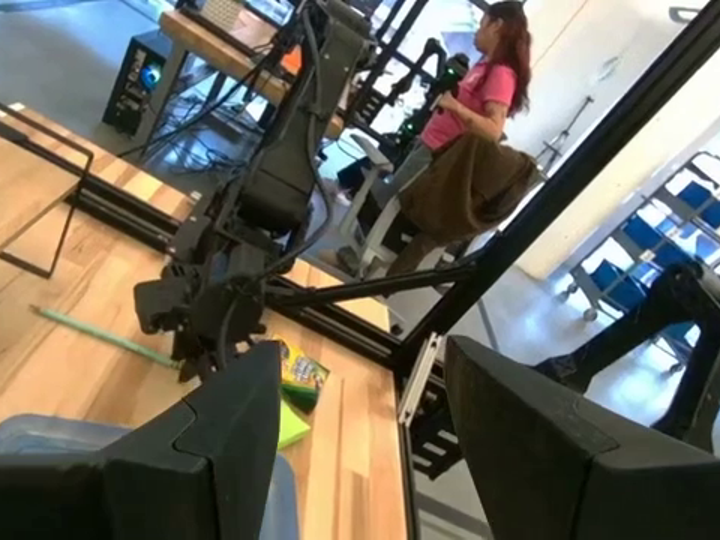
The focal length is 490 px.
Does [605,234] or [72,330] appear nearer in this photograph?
[72,330]

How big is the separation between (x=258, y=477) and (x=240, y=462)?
13 mm

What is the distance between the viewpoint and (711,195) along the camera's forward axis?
13.614 feet

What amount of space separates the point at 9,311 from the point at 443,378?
0.678m

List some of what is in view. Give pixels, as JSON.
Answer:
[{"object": "person", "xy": [471, 111]}]

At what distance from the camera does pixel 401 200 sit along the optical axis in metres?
2.036

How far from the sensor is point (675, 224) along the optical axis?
4.307 m

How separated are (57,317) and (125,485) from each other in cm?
59.2

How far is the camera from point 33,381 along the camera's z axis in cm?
45.8

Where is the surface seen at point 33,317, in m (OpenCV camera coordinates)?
(-0.365, 0.053, 0.510)

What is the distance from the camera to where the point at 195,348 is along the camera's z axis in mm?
509

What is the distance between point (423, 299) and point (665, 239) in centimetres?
289.1

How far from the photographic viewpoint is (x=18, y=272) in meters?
0.540

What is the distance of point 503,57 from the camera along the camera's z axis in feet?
7.734

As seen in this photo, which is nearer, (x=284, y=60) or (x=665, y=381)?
(x=284, y=60)

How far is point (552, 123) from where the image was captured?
14.575 feet

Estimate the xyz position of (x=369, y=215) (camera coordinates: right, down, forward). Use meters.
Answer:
(0.039, -0.253, 2.268)

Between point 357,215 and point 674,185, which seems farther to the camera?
point 674,185
